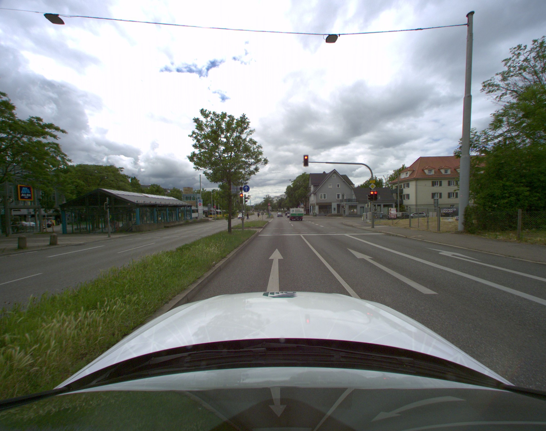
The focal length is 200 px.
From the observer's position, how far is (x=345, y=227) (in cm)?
1964

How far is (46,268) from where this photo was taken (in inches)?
274

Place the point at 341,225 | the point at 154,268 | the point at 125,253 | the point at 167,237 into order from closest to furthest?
the point at 154,268 → the point at 125,253 → the point at 167,237 → the point at 341,225

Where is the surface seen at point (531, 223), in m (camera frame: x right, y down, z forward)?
(13.17, 0.46, 10.56)

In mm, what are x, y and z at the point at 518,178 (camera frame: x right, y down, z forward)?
(12468, -1810, 10528)

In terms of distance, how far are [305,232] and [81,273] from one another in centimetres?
1219

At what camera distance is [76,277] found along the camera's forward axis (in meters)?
5.56

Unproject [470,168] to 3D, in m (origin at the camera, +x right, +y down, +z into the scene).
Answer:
(10.49, -2.46, 11.06)

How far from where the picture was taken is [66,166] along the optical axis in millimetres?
21598

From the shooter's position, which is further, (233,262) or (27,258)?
(27,258)

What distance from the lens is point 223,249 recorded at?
726 cm

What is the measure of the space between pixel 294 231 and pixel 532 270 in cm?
1223

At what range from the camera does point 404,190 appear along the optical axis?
53077 millimetres

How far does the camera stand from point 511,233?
8.83 meters

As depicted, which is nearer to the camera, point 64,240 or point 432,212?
point 432,212

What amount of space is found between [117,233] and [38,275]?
16.6m

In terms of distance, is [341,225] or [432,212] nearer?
[432,212]

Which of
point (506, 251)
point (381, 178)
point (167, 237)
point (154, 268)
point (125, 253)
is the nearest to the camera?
point (154, 268)

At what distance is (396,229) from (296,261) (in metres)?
12.2

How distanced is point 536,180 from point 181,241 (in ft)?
64.3

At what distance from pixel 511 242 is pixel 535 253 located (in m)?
2.23

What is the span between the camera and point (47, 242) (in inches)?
575

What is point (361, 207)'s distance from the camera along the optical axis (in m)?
49.1
